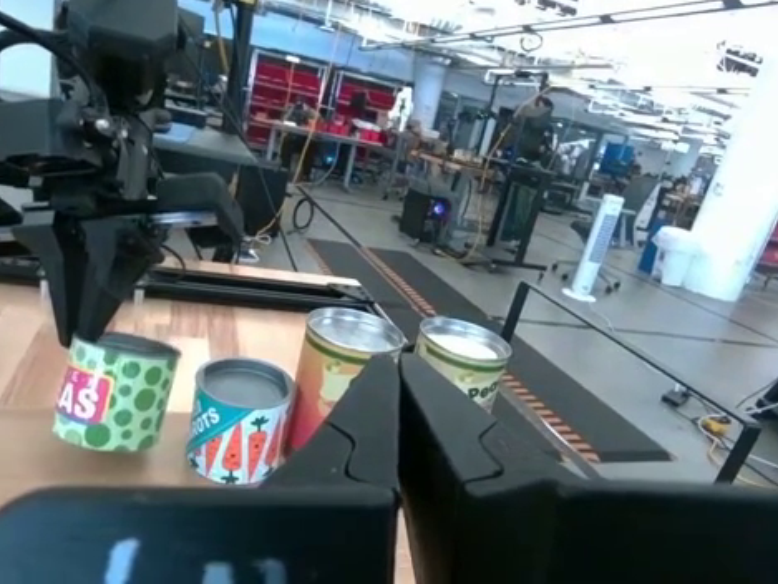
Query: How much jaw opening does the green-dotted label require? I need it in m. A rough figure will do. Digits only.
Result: 0.06
